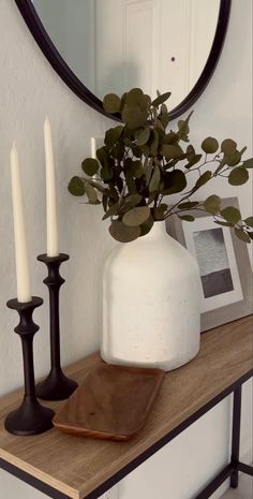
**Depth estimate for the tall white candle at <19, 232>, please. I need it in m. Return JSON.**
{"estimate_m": 1.155}

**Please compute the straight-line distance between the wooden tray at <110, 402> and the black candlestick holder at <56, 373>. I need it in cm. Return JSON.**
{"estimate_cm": 12.0}

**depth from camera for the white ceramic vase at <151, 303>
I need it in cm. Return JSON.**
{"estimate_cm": 131.8}

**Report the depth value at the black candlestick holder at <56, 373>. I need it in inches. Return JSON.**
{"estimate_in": 50.9}

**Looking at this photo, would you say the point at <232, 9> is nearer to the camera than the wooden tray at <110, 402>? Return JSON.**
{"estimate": false}

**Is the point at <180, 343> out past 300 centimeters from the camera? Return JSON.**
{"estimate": false}

